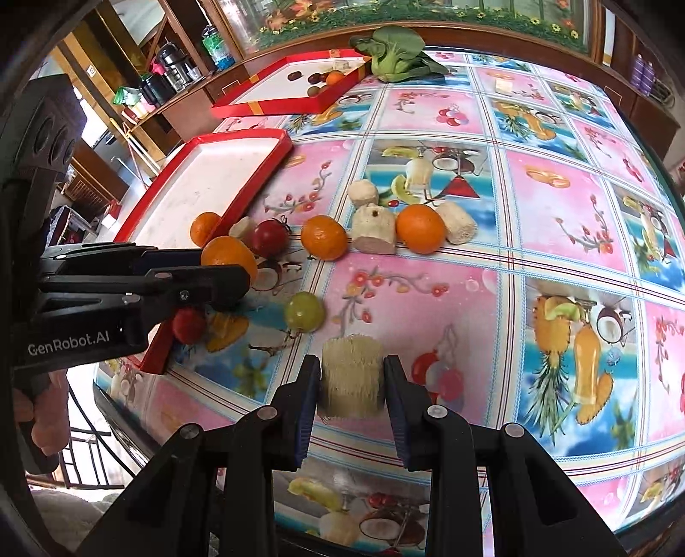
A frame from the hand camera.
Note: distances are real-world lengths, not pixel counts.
<question>Let me check the distance from the point at (540, 257) to the point at (312, 311). Round it.</question>
<answer>It's about 0.18 m.</answer>
<question>Which is nearer to us in this shot, the point at (461, 178) or the point at (451, 344)?</question>
<answer>The point at (451, 344), by the look of it.</answer>
<question>How far does the point at (310, 474) lie from the point of view of this shot? Round it.</question>
<answer>It's about 0.14 m away.</answer>
<question>Estimate the camera's range to the point at (365, 133). Round it.</question>
<answer>The camera is 0.27 m from the point at (365, 133).</answer>
<question>When you look at this picture and think about how far things are from the camera, which would you say is nearer, the point at (461, 408) or the point at (540, 257)?</question>
<answer>Pretty sure it's the point at (461, 408).</answer>
<question>Tell me how far it is between the point at (461, 178) and the point at (310, 474). Round it.</question>
<answer>About 0.27 m apart.</answer>
<question>Estimate the distance between the camera and the point at (312, 311). Round it.</question>
<answer>I'd say 0.17 m.</answer>
